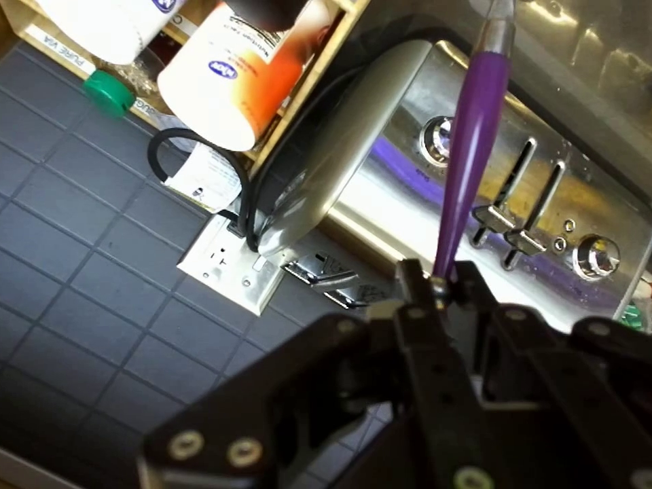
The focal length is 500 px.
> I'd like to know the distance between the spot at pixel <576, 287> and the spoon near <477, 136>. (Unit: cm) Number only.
33.0
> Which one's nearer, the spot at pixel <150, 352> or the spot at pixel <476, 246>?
spot at pixel <476, 246>
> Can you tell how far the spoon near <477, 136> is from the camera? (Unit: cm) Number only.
13.6
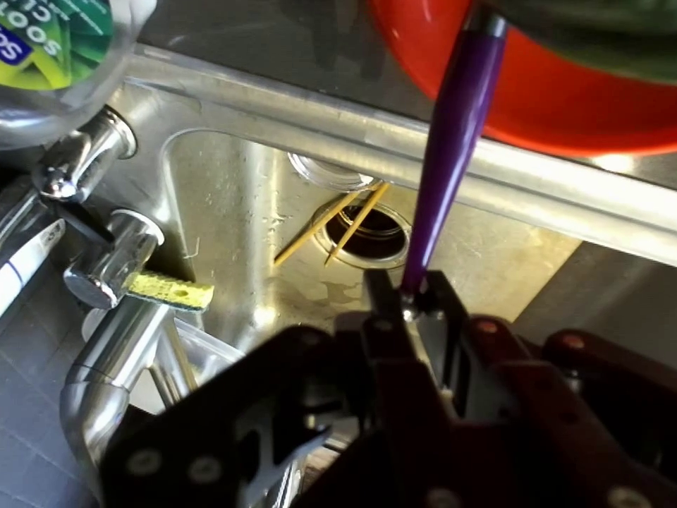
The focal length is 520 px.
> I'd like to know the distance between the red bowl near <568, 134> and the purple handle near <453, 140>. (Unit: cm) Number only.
6.5
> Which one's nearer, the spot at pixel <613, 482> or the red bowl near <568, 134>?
spot at pixel <613, 482>
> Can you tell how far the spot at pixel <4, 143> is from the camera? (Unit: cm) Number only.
18.4
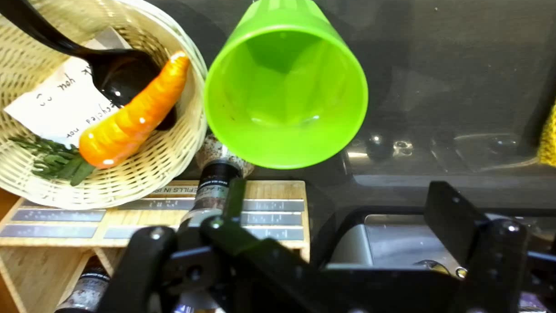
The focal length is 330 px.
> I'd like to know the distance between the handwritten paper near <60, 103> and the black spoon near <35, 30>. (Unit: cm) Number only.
9.6
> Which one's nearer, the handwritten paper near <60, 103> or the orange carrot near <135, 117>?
orange carrot
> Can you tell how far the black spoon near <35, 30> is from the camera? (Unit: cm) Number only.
20.8
